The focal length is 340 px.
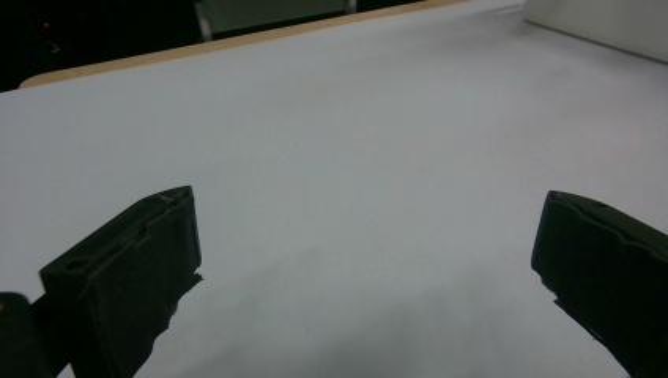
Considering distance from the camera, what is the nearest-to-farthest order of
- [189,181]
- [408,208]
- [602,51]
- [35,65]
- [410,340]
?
1. [410,340]
2. [408,208]
3. [189,181]
4. [602,51]
5. [35,65]

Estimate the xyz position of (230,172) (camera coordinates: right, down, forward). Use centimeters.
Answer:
(-6.7, -1.1, 22.1)

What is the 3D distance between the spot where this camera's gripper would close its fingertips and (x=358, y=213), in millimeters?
79

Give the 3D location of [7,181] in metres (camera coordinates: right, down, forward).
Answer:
(-0.211, -0.005, 0.219)

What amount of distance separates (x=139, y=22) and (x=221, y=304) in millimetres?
1729

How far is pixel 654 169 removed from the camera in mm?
215

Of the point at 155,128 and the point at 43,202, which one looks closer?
the point at 43,202

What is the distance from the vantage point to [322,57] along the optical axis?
1.181 ft

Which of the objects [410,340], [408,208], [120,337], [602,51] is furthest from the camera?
[602,51]

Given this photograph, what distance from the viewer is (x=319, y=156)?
0.760ft

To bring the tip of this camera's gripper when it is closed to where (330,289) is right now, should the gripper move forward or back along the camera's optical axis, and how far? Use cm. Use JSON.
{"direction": "forward", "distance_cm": 4.4}

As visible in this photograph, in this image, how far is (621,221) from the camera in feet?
0.232

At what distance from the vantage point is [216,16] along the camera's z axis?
60.16 inches

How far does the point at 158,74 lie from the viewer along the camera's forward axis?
338 mm

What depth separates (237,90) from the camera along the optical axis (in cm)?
30.7

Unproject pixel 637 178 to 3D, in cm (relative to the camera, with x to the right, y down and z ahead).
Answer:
(18.6, -0.7, 20.8)

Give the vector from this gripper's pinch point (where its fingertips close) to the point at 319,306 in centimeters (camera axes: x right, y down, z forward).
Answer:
(-1.6, 4.4, 3.7)

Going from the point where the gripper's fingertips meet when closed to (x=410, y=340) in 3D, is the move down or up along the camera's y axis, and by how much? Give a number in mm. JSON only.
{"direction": "down", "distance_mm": 54}

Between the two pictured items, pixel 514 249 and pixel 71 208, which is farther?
pixel 71 208

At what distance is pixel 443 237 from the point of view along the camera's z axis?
0.584ft

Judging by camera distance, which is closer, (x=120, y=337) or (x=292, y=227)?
(x=120, y=337)

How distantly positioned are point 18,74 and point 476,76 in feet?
4.542

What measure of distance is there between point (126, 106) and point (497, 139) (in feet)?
0.980

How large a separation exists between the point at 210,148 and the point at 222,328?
0.137 m

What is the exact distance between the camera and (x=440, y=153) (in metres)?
0.231

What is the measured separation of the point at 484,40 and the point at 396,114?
0.201m

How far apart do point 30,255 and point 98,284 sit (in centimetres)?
16.9
